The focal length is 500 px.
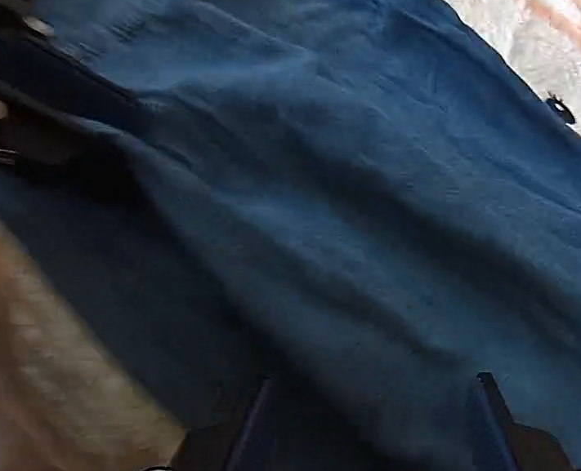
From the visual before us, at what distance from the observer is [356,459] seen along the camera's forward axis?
129 mm

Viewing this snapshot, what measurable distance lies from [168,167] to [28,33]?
6.0cm

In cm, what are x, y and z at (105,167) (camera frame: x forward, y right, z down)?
(14.9, -5.8, -2.1)

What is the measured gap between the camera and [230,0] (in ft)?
0.71

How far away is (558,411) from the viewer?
0.13 meters

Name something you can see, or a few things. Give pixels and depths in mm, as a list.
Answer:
- leg [368,172]: 157 mm

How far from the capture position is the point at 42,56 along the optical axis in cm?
12.6

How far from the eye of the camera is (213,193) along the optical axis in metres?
0.15

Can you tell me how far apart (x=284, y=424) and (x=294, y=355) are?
0.068 feet

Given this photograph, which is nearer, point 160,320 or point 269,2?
point 160,320

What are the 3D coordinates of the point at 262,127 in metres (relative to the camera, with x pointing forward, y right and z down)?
(0.161, -0.009, -0.035)

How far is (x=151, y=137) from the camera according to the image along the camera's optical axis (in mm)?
157

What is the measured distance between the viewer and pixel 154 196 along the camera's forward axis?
5.77 inches

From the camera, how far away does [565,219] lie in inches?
6.95

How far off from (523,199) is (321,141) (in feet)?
0.27

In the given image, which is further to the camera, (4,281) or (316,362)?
(4,281)

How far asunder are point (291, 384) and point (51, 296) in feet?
0.28

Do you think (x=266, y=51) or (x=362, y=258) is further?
(x=266, y=51)
